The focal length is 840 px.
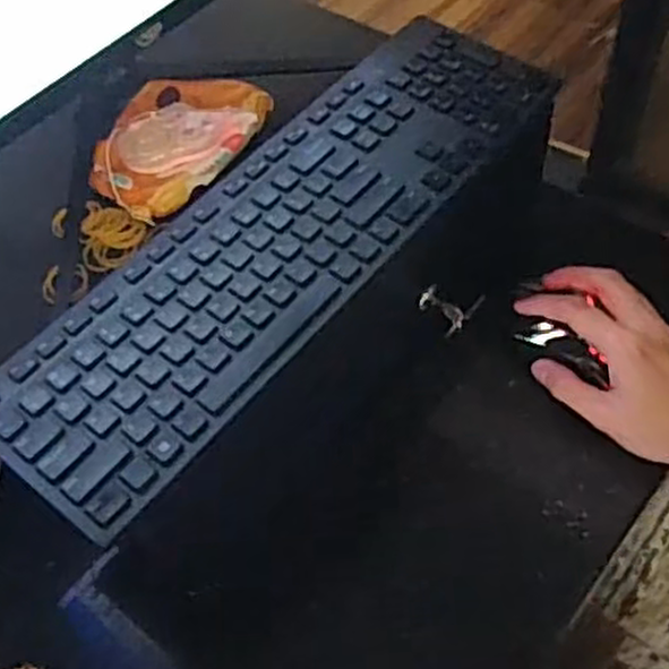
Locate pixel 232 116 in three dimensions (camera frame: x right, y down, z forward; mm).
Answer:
(-70, -150, 575)

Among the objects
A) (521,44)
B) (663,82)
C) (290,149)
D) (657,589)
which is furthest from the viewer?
(521,44)

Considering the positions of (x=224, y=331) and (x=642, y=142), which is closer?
(x=224, y=331)

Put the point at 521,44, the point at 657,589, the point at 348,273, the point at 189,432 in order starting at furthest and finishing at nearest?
1. the point at 521,44
2. the point at 657,589
3. the point at 348,273
4. the point at 189,432

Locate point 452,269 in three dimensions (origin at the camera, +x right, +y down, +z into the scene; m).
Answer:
(0.083, -0.046, 0.596)

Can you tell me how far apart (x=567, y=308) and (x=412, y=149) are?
0.15 metres

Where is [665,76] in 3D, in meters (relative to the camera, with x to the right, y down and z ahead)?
(0.602, -0.470, 1.541)

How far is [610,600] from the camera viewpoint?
1.34 m

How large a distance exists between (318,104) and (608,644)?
3.533 ft

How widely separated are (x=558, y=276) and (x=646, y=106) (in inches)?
46.01

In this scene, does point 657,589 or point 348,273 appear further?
point 657,589

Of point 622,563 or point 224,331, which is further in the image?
point 622,563

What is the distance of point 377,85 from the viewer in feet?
1.94

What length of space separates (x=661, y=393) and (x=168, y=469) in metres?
0.31

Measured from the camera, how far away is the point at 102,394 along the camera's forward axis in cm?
45.9

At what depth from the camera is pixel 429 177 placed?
0.54 meters

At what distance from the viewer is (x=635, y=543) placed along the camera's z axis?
1371mm

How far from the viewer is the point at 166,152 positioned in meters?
0.56

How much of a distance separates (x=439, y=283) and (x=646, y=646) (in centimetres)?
97.4

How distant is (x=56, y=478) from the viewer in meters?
0.43

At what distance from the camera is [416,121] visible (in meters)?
0.57

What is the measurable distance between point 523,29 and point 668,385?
6.960ft

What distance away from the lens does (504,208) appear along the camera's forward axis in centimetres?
60.9
